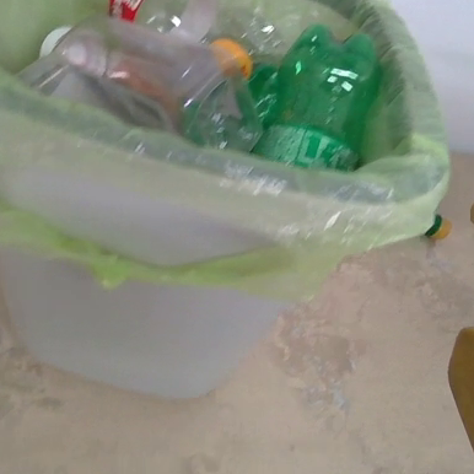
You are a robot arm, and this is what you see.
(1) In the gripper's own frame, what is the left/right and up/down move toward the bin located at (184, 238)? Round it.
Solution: Left 1 cm, down 4 cm
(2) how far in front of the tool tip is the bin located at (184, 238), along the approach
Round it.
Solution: Roughly 11 cm
